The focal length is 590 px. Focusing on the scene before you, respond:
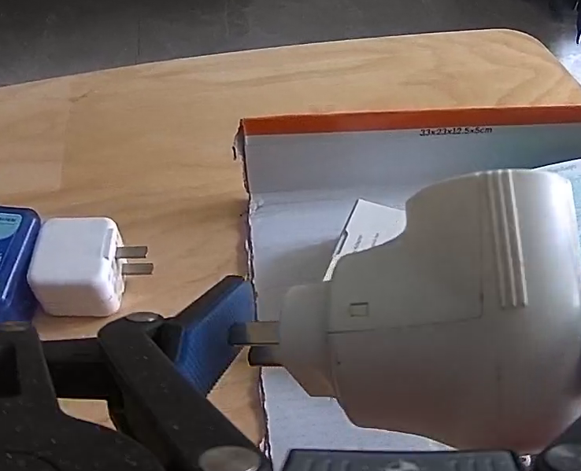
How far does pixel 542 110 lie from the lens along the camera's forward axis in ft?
0.815

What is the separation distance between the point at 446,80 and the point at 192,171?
160mm

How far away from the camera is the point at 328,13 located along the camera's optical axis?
104.1 centimetres

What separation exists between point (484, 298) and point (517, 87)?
266 millimetres

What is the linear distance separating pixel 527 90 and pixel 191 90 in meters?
0.198

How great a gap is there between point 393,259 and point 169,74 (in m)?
0.262

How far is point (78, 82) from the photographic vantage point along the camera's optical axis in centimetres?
33.6

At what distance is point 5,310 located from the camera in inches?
8.08

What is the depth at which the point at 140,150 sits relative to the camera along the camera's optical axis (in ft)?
0.965

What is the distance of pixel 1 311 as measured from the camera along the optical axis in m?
0.205

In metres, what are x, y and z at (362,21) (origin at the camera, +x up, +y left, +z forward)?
(0.390, -0.125, 1.030)

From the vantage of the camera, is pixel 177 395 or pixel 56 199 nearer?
pixel 177 395

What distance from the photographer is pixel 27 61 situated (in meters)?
0.958

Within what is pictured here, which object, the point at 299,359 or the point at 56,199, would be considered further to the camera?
the point at 56,199

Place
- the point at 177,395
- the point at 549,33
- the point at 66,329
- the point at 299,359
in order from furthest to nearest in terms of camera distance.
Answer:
the point at 549,33 > the point at 66,329 > the point at 299,359 > the point at 177,395

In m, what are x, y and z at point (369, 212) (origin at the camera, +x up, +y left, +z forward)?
(0.009, -0.031, 0.229)

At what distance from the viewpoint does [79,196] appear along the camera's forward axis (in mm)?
274

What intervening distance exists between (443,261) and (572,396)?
36 millimetres

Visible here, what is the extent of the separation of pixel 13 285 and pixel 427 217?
0.542ft

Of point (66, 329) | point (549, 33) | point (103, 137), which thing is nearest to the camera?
point (66, 329)

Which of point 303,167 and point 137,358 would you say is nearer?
point 137,358

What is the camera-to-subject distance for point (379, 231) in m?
0.224

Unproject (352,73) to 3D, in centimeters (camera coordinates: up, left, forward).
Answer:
(9.4, -3.5, 33.6)
